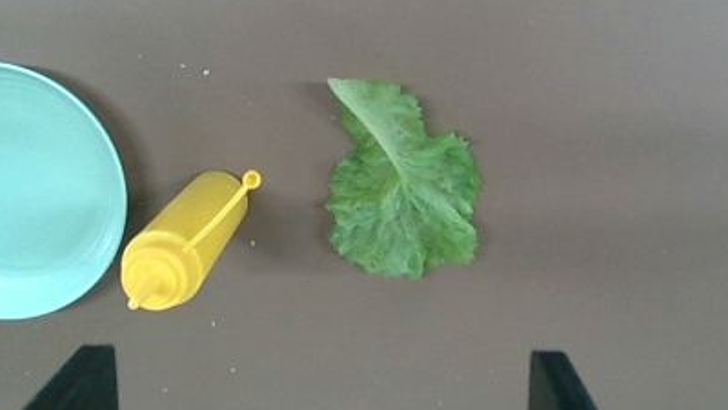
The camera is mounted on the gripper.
If the yellow squeeze bottle at pixel (166, 263) tows the leaf behind it, which way is the pair heading in the image, left or right? left
A tight bounding box around the yellow squeeze bottle at pixel (166, 263) must grow to also include the leaf. Which side edge has to be pushed outward, the left or right one? right
If this photo were flipped upside down, would the yellow squeeze bottle at pixel (166, 263) appear below the leaf? no
